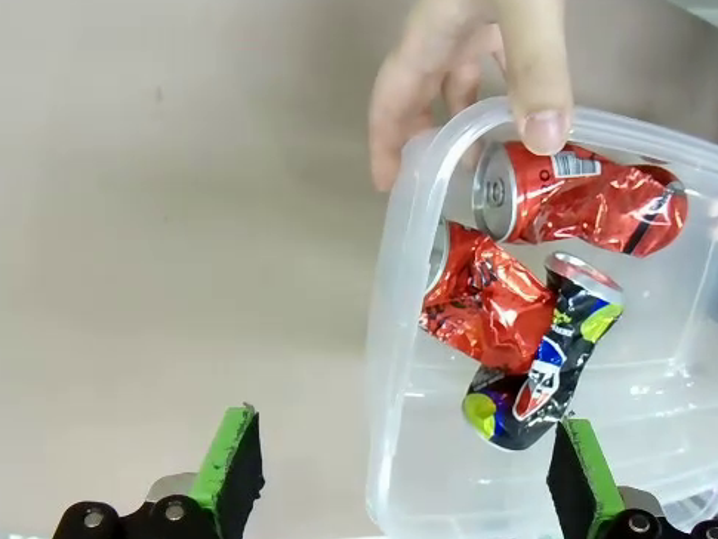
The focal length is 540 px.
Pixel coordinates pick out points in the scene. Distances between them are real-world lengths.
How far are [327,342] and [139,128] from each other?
0.24m

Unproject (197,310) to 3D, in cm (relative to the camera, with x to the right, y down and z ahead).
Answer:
(-13.1, 3.2, 42.2)

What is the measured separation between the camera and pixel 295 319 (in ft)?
1.50

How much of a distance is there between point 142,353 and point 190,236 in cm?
10.6

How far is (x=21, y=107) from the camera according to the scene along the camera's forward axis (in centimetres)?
32.3

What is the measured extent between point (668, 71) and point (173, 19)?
1.422 feet

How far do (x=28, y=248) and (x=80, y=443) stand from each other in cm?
18.0

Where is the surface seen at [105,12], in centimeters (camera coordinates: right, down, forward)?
(-18.1, -18.6, 32.6)

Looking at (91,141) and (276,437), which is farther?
(276,437)

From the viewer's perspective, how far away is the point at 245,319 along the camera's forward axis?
1.445 ft

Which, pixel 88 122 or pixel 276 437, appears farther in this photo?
pixel 276 437

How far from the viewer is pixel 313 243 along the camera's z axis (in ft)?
1.46

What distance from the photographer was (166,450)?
447 mm

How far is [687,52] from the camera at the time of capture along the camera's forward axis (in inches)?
16.78

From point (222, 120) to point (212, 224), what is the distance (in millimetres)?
81

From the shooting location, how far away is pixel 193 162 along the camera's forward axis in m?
0.39

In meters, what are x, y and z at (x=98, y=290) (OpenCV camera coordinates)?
(-0.203, 0.015, 0.386)

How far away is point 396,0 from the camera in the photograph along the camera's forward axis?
40.4 centimetres

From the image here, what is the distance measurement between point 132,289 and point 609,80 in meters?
0.43

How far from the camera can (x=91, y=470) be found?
1.390 ft
